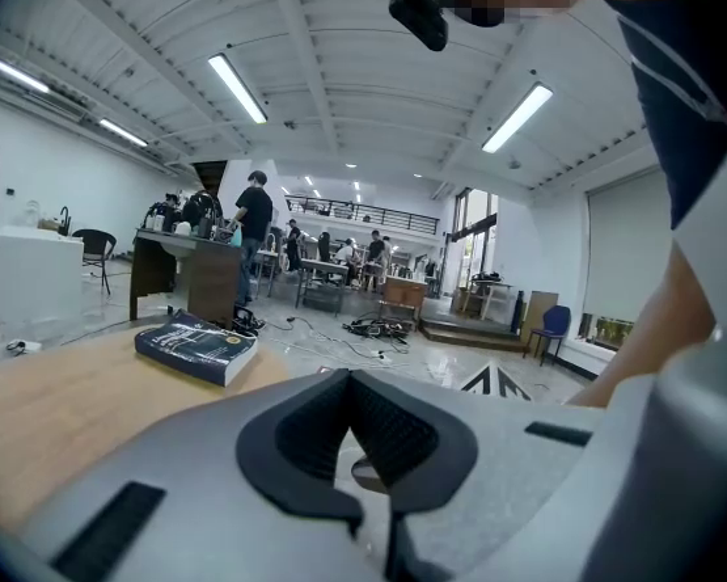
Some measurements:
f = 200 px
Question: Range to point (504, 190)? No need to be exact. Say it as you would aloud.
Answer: Three hundred three centimetres

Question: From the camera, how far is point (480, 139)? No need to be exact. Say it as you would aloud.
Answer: Two hundred eleven centimetres

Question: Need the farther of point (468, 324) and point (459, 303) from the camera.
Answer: Point (459, 303)

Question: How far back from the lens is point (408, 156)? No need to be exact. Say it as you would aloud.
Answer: Two hundred ninety-five centimetres

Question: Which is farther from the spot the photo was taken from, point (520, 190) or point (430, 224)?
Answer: Point (430, 224)

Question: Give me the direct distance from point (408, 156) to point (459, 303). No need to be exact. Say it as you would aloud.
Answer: Three hundred thirty-one centimetres

